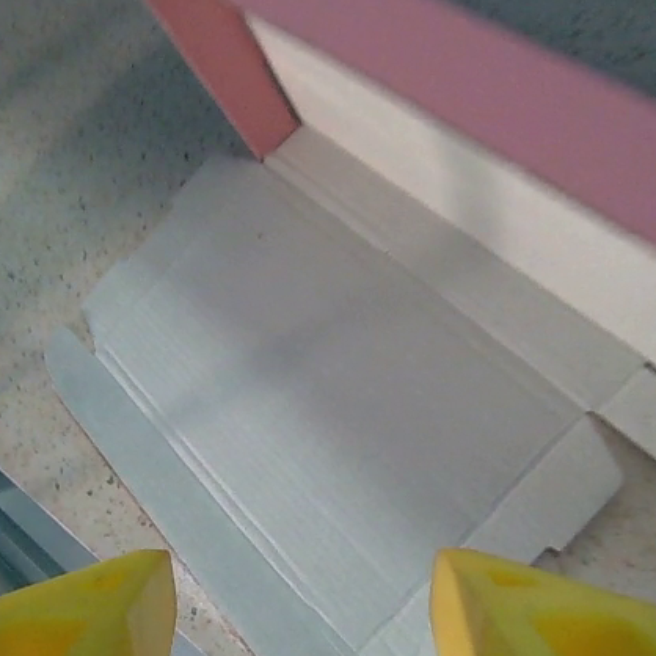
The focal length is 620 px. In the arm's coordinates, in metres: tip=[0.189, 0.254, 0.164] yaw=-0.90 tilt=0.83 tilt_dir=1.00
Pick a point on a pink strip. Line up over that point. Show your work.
Pink strip: pixel (207, 30)
Going straight down, the gripper lands at: (439, 561)
Error right in the image ≈ -0.061 m
Error up in the image ≈ 0.197 m
Image right, in the arm's axes = (cos(yaw), sin(yaw)) = (cos(-0.90), sin(-0.90)) = (0.622, -0.783)
Image up, in the arm's axes = (-sin(yaw), cos(yaw)) = (0.783, 0.622)
Move = error right × image right + error up × image up = -0.061 × (0.622, -0.783) + 0.197 × (0.783, 0.622) = (0.116, 0.170) m
Goal = tip + move = (0.189, 0.254) + (0.116, 0.170) = (0.305, 0.424) m
Length of the move = √(0.116² + 0.170²) = 0.206 m
Lined up before moving (within 0.02 m)? 0.206 ≥ 0.02, so no
